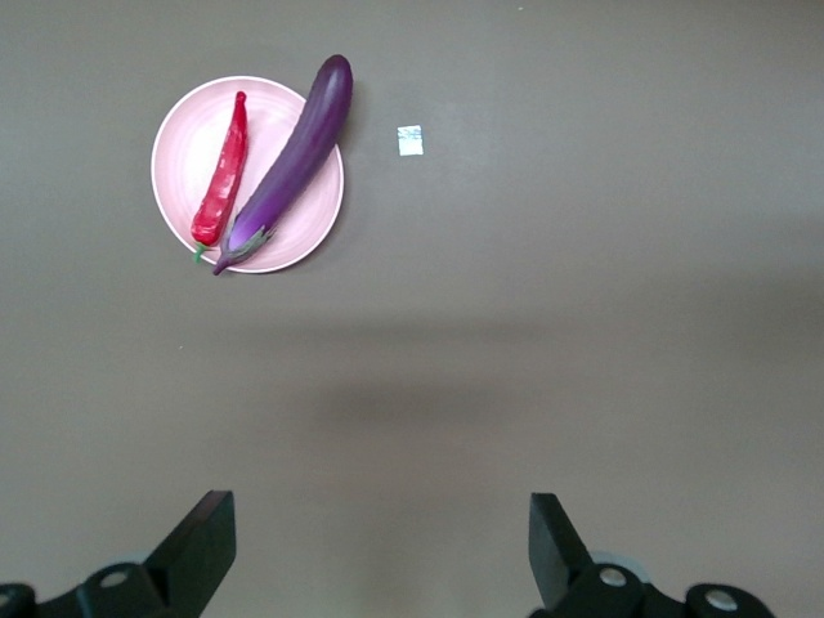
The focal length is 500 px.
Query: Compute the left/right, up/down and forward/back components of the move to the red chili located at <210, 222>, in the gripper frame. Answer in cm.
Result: Move the gripper 20 cm left, 13 cm up and 36 cm forward.
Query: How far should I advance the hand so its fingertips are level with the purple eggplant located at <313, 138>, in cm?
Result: 33 cm from the fingertips.
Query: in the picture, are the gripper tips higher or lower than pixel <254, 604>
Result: The gripper tips are higher in the picture.
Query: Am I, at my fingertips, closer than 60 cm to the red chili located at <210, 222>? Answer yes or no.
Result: Yes
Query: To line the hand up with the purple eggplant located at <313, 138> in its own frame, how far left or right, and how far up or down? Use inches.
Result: It's 3 in left and 8 in up.
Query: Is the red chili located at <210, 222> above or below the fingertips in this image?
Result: The red chili located at <210, 222> appears above the fingertips in the image.
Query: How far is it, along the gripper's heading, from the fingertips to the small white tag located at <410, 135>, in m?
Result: Still 0.39 m.
